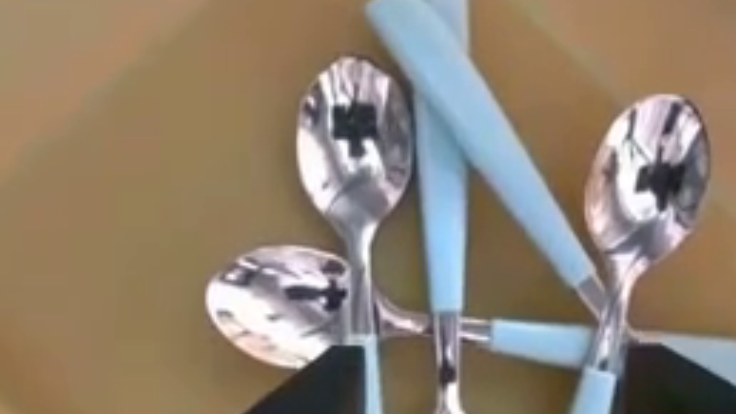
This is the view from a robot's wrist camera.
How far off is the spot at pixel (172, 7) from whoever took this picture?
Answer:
243 millimetres
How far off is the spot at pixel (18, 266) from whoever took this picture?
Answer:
238 millimetres
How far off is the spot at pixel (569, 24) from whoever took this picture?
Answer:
237 millimetres
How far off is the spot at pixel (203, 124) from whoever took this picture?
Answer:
245 millimetres
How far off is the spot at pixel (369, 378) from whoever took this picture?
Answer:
222 millimetres
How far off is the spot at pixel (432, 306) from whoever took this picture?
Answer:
226 millimetres
